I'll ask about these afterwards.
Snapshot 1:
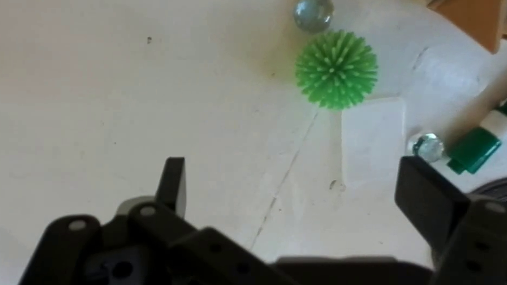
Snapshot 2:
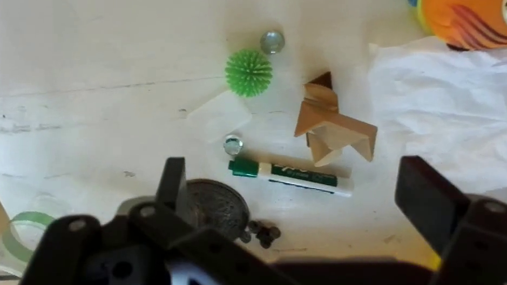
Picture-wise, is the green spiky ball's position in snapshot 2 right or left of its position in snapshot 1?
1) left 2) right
1
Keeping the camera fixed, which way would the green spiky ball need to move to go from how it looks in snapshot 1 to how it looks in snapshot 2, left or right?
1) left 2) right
1
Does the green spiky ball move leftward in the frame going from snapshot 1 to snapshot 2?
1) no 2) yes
2
